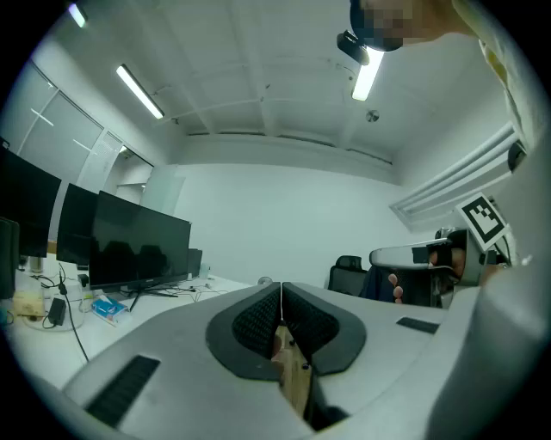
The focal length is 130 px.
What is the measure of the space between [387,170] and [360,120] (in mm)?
1197

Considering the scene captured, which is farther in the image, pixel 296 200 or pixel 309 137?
pixel 309 137

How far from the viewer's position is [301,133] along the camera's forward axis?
8.174 ft

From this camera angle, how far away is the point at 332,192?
6.461 ft

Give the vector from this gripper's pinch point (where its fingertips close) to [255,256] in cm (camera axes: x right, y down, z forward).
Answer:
(-33.2, 49.4, 168.5)

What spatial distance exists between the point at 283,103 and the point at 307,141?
912mm

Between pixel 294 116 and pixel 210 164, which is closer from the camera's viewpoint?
pixel 294 116

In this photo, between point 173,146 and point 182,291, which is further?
point 173,146

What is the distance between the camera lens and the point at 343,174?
205.9cm

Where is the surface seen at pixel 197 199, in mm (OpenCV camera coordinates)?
(-1477, -341, 2156)

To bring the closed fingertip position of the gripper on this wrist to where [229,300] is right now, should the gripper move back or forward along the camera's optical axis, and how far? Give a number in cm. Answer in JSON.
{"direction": "back", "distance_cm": 3.7}

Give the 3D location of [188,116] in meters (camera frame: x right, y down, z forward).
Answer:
(-2.238, -2.547, 2.347)

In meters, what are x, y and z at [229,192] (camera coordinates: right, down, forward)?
(-0.830, -0.435, 2.123)

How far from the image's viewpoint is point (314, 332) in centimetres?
6.4

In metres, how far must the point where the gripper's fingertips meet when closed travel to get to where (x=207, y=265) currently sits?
1.17

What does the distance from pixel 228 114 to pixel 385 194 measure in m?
3.58

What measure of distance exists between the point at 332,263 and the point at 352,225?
2.119ft

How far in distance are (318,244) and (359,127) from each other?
7.635 ft

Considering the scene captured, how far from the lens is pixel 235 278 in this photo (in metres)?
1.73

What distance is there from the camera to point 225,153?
262.4cm

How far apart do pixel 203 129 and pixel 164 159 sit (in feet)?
4.22

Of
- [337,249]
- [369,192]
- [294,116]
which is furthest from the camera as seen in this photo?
[294,116]

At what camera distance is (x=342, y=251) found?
1.72 meters

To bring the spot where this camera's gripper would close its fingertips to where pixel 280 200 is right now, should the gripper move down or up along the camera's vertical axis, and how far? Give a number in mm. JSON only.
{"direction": "up", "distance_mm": 327}

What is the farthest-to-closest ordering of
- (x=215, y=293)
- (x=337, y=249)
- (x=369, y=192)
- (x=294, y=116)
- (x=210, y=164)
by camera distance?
(x=210, y=164)
(x=294, y=116)
(x=369, y=192)
(x=337, y=249)
(x=215, y=293)

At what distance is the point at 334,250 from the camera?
1729mm

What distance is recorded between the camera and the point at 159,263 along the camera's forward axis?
0.53 metres
